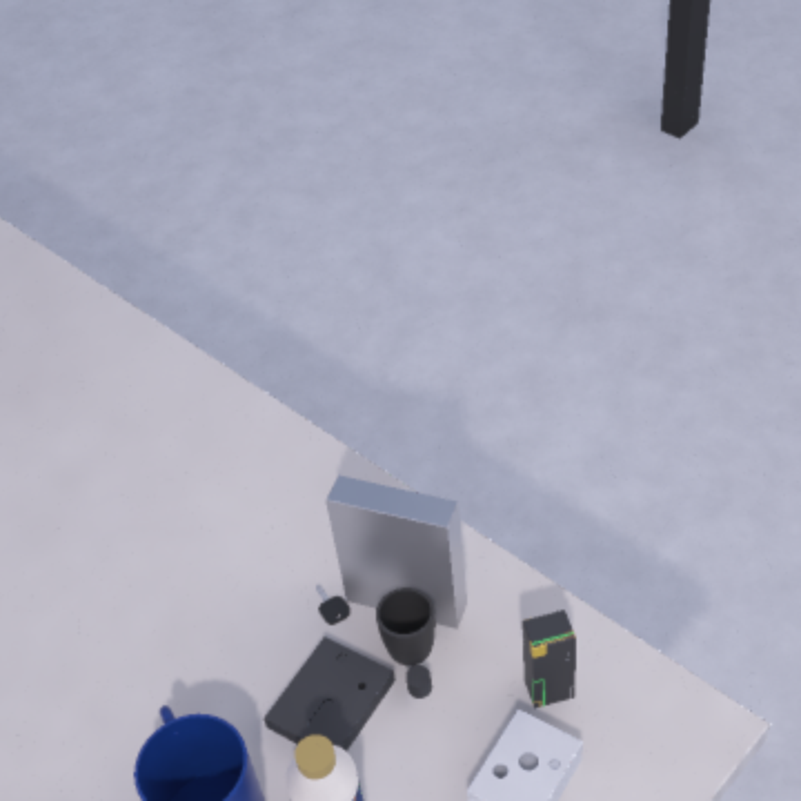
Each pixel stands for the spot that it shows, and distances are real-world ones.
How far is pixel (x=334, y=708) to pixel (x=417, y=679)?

Approximately 7.5cm

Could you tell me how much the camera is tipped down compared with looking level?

Approximately 47 deg

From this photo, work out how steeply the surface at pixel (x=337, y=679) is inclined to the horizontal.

Approximately 0 deg

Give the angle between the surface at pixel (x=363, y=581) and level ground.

Approximately 90 deg

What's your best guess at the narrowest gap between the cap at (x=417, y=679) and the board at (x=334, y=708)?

Approximately 1.2cm

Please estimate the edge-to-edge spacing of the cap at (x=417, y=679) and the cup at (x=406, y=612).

Approximately 0.8cm

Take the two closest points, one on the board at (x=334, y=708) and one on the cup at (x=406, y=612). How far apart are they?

Approximately 1.2cm

